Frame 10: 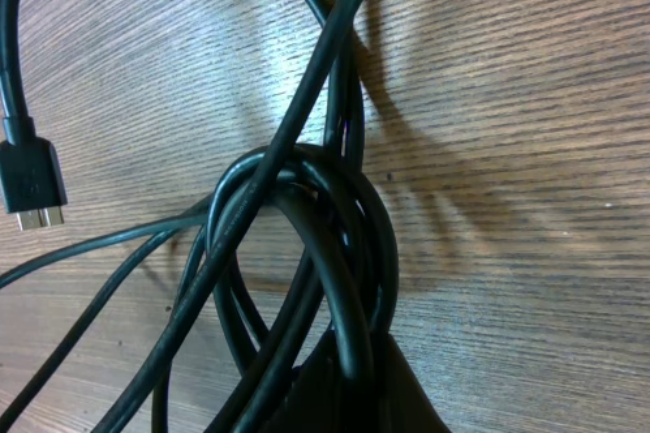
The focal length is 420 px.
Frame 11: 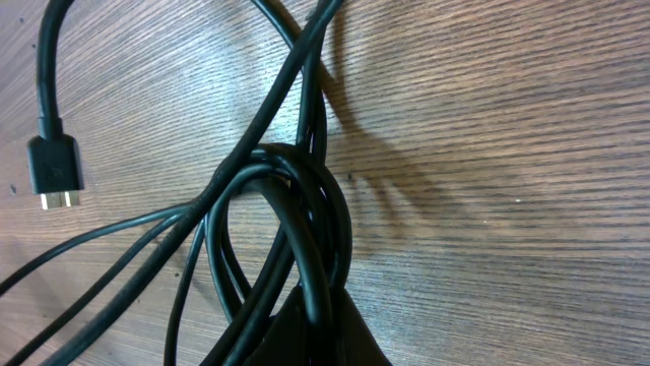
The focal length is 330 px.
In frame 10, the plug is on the left.
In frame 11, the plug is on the left.
